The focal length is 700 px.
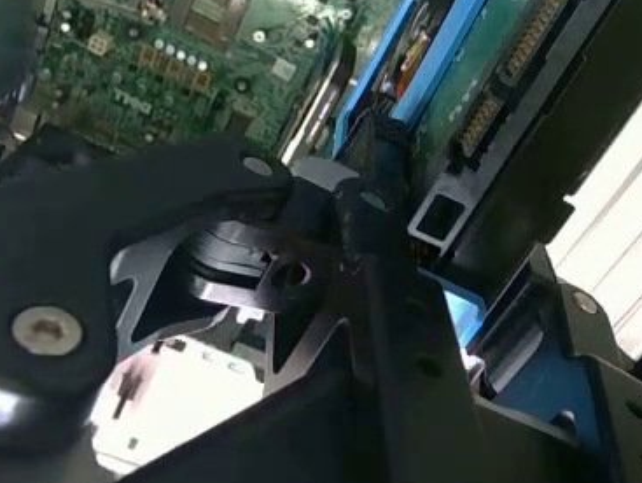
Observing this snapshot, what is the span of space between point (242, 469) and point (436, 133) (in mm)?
83

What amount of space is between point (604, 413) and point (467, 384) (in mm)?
21

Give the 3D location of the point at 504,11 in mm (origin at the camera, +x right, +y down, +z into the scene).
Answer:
(34, -42, 123)

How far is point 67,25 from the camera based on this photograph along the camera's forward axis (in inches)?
17.60

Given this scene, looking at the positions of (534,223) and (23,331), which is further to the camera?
(534,223)

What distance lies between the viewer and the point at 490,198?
0.120m

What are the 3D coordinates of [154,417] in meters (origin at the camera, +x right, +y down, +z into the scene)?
(-0.156, 0.167, 0.682)

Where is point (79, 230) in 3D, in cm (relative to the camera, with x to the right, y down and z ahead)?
(-2.8, -0.1, 8.4)

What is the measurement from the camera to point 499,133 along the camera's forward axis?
0.381 feet

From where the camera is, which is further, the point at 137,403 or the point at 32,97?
the point at 137,403

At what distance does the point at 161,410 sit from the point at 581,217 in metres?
0.423

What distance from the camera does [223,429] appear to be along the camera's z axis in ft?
0.238

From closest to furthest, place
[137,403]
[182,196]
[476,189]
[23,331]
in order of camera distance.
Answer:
1. [23,331]
2. [182,196]
3. [476,189]
4. [137,403]

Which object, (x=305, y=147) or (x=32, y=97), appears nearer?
(x=305, y=147)

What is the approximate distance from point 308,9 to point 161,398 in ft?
1.305

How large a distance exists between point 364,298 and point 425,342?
1.0 cm

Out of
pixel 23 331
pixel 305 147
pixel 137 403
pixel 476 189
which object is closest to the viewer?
pixel 23 331

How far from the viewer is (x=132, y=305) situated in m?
0.098

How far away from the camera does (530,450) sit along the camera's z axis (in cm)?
8.4

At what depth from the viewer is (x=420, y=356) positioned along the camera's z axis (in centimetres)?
8.3

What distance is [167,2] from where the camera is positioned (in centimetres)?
43.7

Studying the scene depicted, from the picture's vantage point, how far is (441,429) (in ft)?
0.239

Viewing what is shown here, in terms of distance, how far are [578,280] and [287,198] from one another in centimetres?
48.0
